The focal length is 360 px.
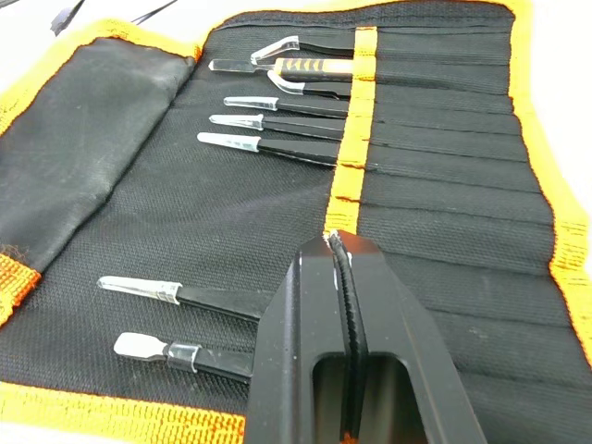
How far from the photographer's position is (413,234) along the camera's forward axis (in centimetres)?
11.0

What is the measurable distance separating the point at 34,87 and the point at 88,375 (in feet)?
0.41

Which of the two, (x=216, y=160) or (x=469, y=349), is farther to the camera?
(x=216, y=160)

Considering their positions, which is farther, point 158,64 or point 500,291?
point 158,64

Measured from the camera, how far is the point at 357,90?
157 mm

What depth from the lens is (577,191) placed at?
0.408 ft

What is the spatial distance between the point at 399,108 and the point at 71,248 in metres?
0.13

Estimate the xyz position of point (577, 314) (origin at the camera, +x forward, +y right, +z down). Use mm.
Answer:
(94, 74, 25)

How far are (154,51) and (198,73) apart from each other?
2.5 centimetres

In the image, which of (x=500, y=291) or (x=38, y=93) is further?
(x=38, y=93)

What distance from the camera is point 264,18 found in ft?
0.64

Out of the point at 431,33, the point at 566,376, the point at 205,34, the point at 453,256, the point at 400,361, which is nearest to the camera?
the point at 400,361

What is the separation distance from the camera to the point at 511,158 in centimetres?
12.8

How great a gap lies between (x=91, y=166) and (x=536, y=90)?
186mm

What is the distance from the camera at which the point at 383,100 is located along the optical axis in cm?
15.2

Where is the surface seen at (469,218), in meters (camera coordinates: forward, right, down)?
(0.111, 0.053, 0.000)

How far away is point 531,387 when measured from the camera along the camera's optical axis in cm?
8.4

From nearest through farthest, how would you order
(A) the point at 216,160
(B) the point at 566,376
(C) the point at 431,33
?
(B) the point at 566,376, (A) the point at 216,160, (C) the point at 431,33

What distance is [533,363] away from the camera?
87mm

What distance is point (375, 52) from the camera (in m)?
0.17

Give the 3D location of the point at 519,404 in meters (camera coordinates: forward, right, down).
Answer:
(0.082, 0.051, 0.043)

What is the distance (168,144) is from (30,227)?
0.06 m

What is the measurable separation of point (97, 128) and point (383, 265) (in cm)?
13.2
